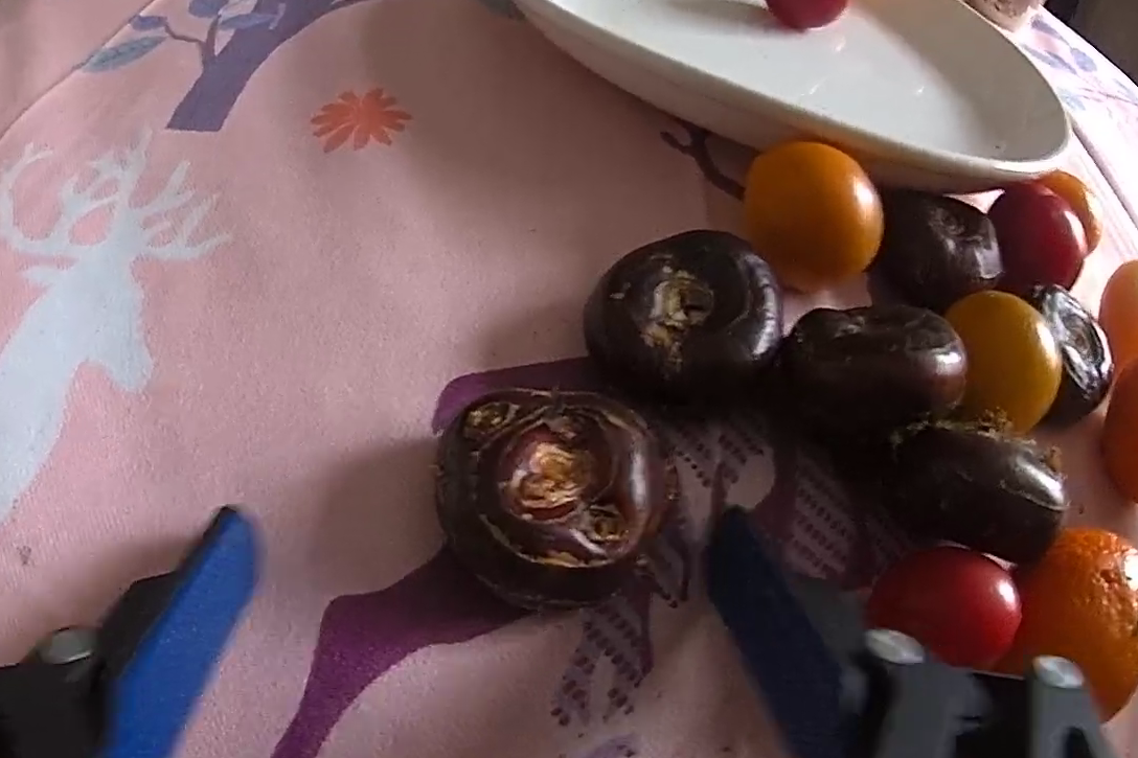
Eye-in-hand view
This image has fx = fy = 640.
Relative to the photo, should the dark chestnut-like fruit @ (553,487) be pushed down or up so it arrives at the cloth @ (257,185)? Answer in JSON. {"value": "up"}
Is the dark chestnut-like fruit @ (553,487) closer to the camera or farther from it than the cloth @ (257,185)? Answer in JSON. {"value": "closer"}
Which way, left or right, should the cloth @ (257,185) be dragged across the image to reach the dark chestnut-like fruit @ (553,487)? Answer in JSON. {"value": "right"}
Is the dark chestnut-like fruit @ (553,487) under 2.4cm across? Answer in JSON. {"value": false}
